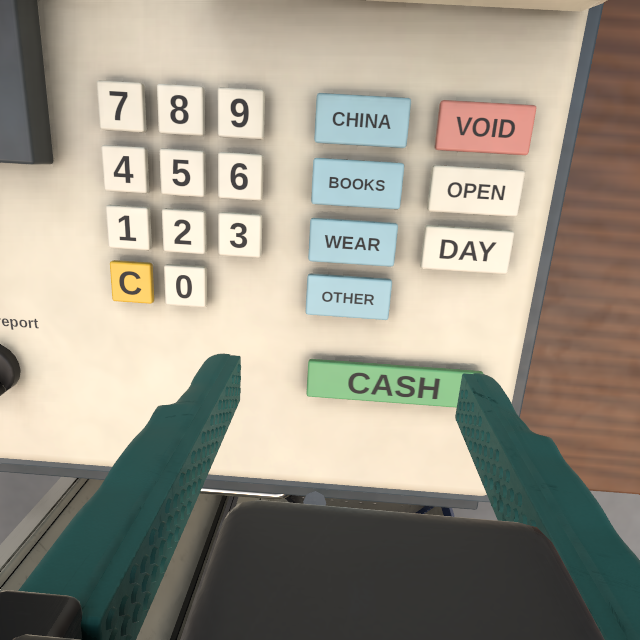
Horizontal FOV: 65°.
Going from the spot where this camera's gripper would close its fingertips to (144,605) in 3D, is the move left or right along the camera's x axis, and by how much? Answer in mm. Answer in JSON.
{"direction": "left", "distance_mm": 41}

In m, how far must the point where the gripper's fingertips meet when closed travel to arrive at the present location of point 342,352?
0.123

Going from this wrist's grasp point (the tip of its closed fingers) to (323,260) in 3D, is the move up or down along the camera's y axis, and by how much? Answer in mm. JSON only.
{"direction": "up", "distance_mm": 54}

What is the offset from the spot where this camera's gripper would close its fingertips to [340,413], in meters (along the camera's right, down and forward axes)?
(0.003, 0.034, 0.135)

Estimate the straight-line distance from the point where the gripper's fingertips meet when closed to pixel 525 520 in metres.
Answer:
0.074

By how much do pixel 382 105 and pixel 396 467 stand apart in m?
0.209

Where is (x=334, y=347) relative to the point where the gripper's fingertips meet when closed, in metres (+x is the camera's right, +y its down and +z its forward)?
(-0.001, -0.006, 0.122)

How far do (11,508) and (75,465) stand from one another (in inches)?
62.93

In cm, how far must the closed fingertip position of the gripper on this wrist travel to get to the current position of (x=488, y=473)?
5.3

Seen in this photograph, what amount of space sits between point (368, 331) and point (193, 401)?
0.166 m

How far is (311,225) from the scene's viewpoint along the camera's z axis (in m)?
0.261

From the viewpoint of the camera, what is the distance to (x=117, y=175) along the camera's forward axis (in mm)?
257

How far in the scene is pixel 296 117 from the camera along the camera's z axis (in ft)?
0.828

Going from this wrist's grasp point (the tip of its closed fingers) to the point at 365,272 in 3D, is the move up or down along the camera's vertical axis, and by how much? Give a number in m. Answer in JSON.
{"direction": "up", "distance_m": 0.048}

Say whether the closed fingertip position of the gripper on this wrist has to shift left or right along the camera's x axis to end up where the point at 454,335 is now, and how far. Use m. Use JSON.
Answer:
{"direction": "right", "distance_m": 0.067}

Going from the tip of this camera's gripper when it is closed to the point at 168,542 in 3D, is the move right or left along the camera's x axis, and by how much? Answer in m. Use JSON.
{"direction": "left", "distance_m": 0.040}

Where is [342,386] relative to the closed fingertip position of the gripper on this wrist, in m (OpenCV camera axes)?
(0.003, 0.016, 0.121)

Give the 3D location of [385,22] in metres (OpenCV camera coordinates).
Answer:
(0.031, -0.142, 0.238)

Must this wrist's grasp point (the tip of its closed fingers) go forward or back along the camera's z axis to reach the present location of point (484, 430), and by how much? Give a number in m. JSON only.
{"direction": "back", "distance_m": 0.031}

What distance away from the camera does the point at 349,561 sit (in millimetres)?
42
